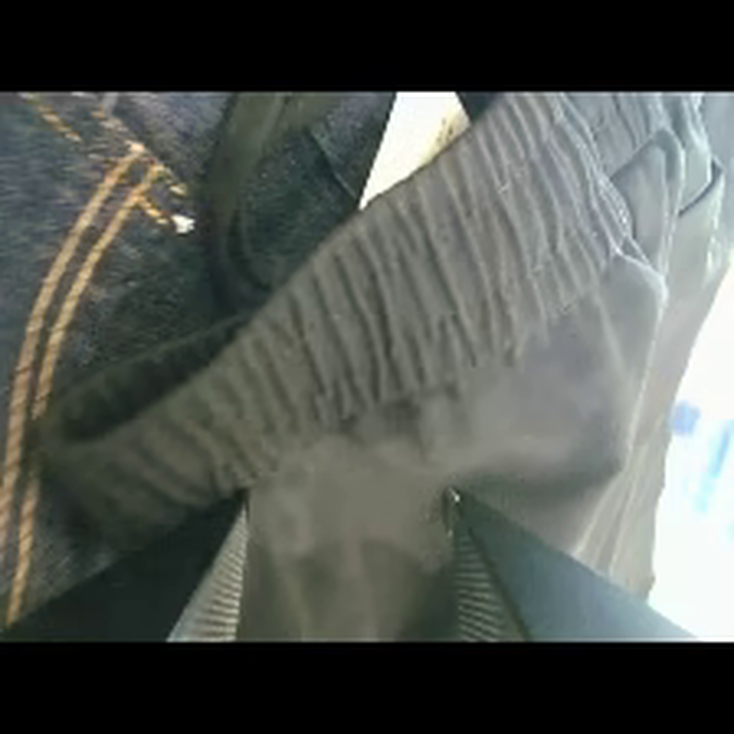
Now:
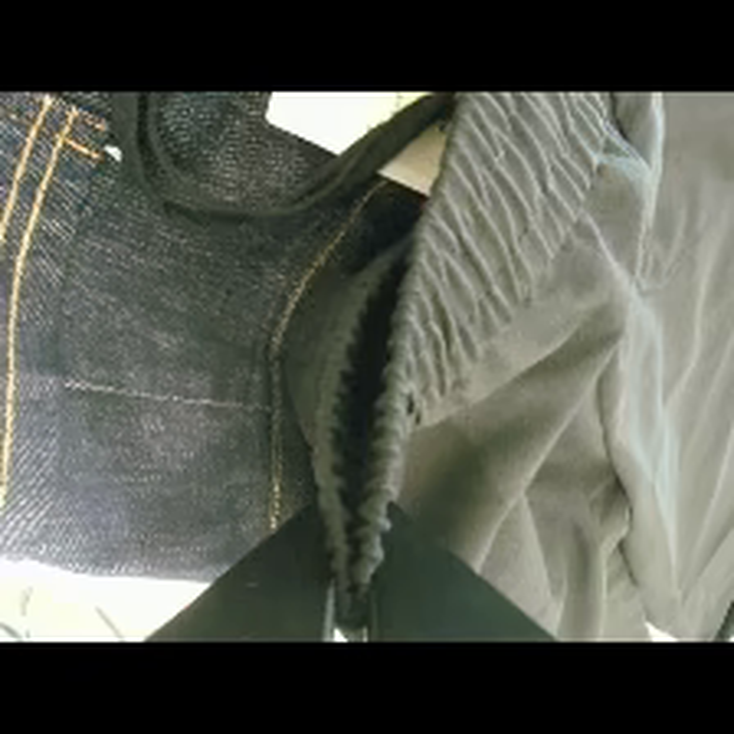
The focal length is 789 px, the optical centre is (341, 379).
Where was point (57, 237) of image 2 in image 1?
[99, 309]
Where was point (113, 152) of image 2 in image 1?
[180, 222]
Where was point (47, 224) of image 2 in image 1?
[93, 291]
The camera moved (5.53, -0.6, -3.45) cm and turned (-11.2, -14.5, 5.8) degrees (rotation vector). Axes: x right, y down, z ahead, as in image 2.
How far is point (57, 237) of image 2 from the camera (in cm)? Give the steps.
In image 1: (99, 309)
Lens distortion: small
Without the rotation = (99, 309) rotated by (11.2, 14.5, -5.8) degrees = (288, 170)
Shift in x = 288 − 57 = 231 px
Pixels from centre = 288 − 341 = -53 px
Depth = (focal length × move right − pixels from centre × move ahead) / shift = (789 × 5.53 − (-53) × (-3.45)) / 231 = (4363.17 − 182.85) / 231 = 4180.32 / 231 = 18.1 cm
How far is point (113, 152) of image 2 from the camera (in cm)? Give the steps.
In image 1: (180, 222)
Lens distortion: small
Without the rotation = (180, 222) rotated by (11.2, 14.5, -5.8) degrees = (355, 66)
Shift in x = 355 − 113 = 242 px
Pixels from centre = 355 − 341 = 14 px
Depth = (focal length × move right − pixels from centre × move ahead) / shift = (789 × 5.53 − 14 × (-3.45)) / 242 = (4363.17 − (-48.3)) / 242 = 4411.47 / 242 = 18.2 cm
